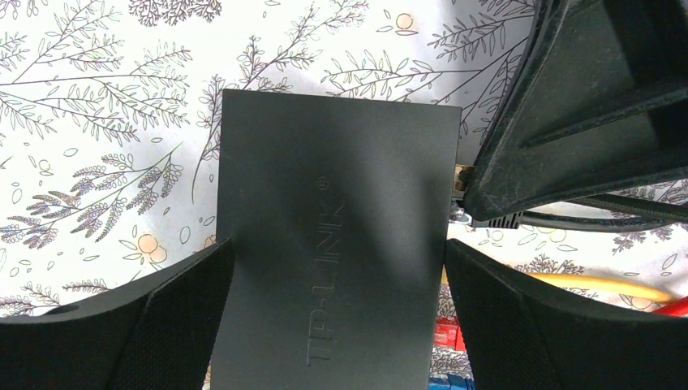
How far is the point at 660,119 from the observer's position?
0.355 feet

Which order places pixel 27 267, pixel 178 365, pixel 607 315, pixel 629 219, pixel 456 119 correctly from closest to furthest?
pixel 607 315 → pixel 178 365 → pixel 456 119 → pixel 629 219 → pixel 27 267

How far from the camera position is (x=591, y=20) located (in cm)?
10.5

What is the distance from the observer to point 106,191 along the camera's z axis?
18.0 centimetres

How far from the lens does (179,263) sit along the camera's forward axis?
0.111 m

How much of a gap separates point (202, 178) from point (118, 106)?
0.184 feet

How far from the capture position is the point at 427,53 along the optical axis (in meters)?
0.163

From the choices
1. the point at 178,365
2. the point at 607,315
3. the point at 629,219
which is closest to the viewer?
the point at 607,315

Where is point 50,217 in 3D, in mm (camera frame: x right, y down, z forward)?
(-158, 10, 184)

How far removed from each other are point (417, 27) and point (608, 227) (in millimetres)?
130

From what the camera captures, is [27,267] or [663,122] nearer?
[663,122]

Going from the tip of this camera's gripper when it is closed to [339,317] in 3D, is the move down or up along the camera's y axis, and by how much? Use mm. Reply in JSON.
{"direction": "down", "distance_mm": 33}

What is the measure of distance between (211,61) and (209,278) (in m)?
0.108

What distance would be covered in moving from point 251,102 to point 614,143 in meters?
0.134

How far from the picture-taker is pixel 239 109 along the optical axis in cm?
14.6

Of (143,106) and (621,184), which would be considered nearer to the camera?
(621,184)

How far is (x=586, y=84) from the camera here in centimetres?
11.2

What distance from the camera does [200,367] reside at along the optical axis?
113mm

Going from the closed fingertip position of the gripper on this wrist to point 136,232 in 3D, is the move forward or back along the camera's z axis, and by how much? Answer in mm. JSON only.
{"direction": "forward", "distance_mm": 33}

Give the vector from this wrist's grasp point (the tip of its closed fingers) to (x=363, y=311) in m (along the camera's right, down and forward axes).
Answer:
(0.010, 0.030, 0.001)

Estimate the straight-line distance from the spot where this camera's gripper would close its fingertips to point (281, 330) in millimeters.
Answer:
48

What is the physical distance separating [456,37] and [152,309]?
0.161 m

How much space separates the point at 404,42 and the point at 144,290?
0.145 meters

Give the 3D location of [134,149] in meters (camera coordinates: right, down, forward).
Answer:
(-0.108, -0.025, 0.177)

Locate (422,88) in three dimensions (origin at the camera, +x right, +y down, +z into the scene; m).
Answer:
(0.036, -0.052, 0.164)

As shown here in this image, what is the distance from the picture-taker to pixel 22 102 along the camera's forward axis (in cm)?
17.8

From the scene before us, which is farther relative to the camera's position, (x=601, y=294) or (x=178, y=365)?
(x=601, y=294)
